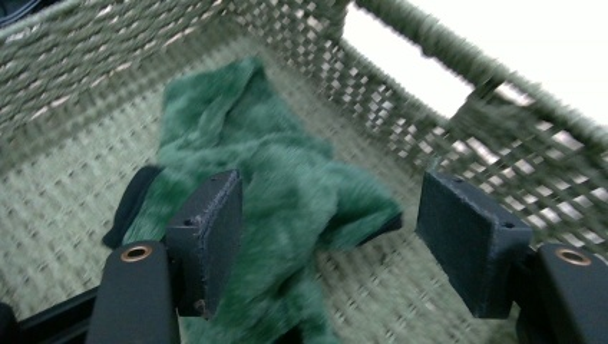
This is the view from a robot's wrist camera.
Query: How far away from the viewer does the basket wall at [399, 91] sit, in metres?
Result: In this image, the depth of the basket wall at [399, 91] is roughly 0.18 metres.
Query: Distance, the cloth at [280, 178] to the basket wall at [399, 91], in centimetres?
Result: The estimated distance from the basket wall at [399, 91] to the cloth at [280, 178] is 9 centimetres.
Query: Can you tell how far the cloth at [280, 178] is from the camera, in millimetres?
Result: From the viewpoint of this photo, the cloth at [280, 178] is 176 millimetres away.
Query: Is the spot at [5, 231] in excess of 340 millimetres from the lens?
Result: Nope.
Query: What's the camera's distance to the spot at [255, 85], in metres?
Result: The distance from the camera to the spot at [255, 85] is 0.24 metres.
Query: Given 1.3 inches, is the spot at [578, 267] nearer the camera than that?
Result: Nope.
